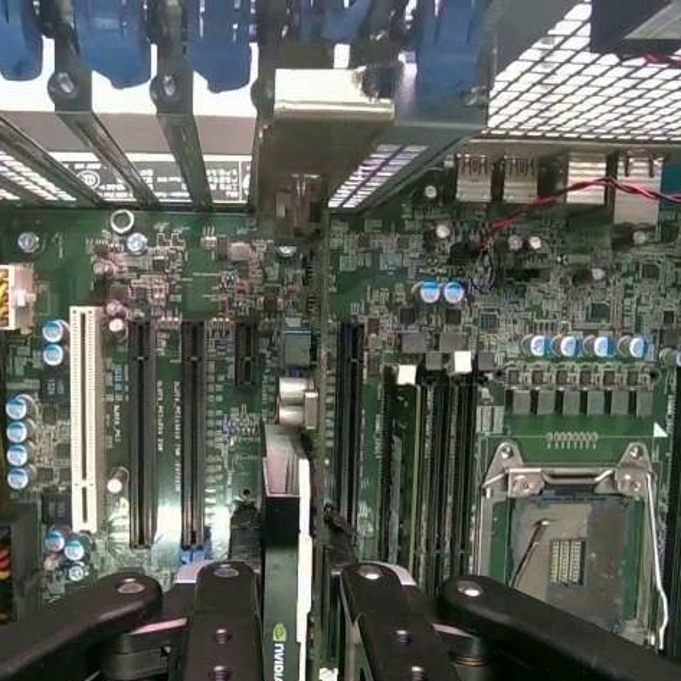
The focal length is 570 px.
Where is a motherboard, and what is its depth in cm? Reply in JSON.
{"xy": [468, 373], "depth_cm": 21.5}
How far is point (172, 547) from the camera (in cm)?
22.8
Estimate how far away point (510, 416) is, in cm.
23.2
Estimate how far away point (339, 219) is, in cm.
22.4
